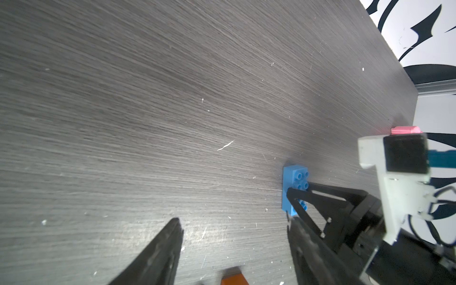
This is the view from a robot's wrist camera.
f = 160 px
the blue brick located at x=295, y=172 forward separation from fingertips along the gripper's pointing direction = 11.8 cm
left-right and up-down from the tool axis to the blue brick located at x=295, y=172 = 8.9 cm to the right, then 5.6 cm down
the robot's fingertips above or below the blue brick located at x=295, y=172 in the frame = below
